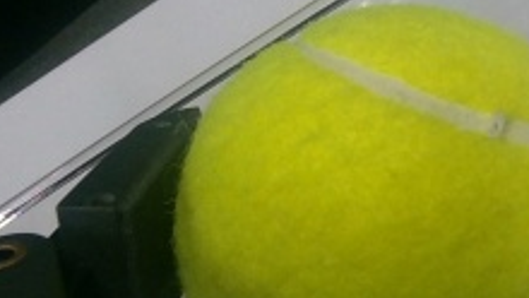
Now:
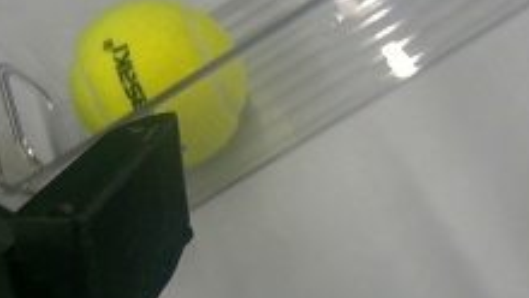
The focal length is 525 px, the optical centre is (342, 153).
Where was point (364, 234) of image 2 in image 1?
out of view
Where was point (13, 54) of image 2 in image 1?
out of view
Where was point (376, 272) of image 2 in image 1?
out of view
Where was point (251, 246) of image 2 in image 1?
out of view
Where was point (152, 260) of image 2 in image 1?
on the gripper
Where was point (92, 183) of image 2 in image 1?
on the gripper
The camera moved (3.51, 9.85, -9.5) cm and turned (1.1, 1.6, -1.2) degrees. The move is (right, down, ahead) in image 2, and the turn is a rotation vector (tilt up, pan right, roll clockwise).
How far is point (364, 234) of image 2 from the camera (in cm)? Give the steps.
In image 1: out of view, so can't triangulate
Estimated depth ≈ 20.9 cm
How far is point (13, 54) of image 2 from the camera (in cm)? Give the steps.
In image 1: out of view, so can't triangulate
Estimated depth ≈ 22.2 cm
